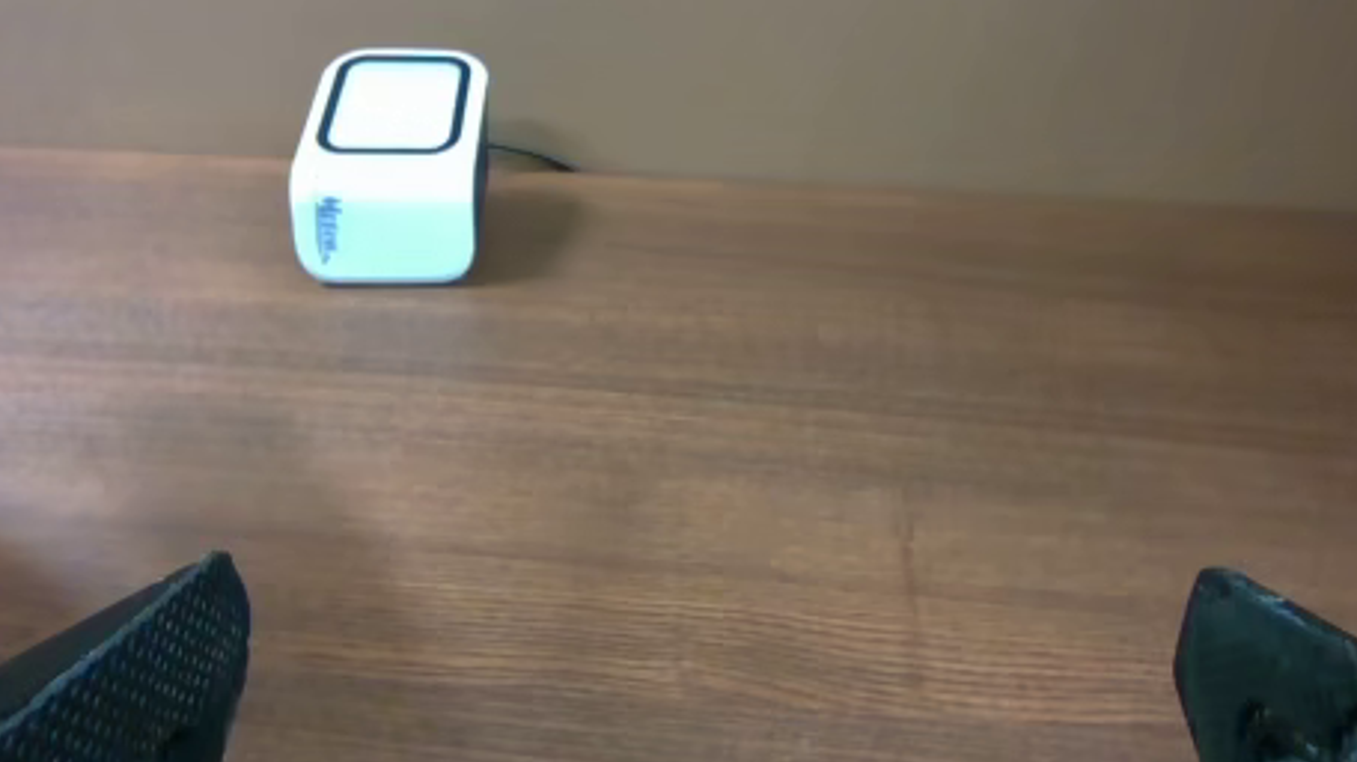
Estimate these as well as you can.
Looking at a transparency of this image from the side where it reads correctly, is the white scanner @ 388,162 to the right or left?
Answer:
Left.
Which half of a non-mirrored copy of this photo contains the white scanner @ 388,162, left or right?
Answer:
Left.
